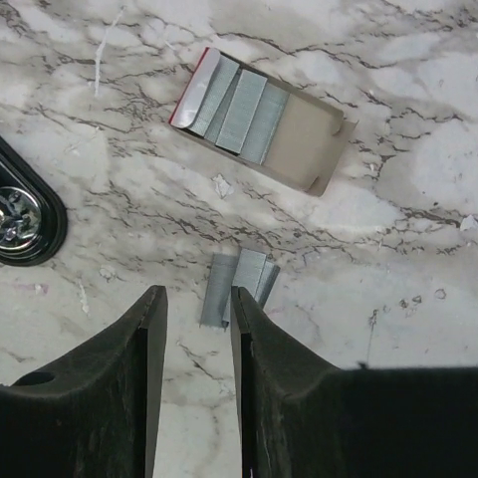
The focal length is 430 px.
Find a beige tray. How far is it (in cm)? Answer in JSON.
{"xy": [306, 142], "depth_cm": 20.4}
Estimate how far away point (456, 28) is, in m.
0.203
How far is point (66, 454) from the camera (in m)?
0.054
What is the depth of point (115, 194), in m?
0.205
